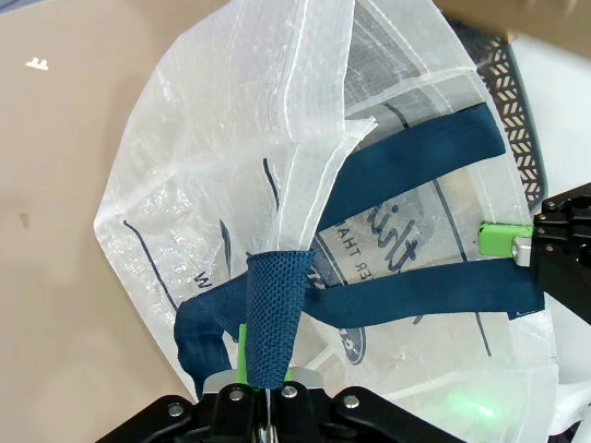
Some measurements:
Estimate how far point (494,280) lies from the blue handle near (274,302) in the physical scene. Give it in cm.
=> About 19.4 cm
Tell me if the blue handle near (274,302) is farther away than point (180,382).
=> No
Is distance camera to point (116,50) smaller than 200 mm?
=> No
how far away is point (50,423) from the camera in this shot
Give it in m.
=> About 0.265 m
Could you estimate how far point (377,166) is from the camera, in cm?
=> About 23.4 cm
